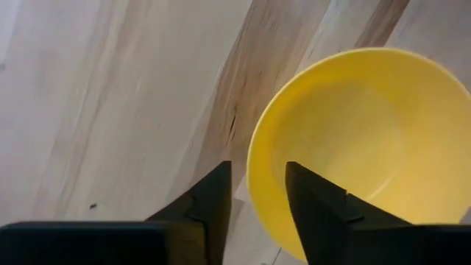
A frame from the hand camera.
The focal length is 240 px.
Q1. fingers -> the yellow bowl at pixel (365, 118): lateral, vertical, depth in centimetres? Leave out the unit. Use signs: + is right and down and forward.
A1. (7.6, -1.1, 5.7)

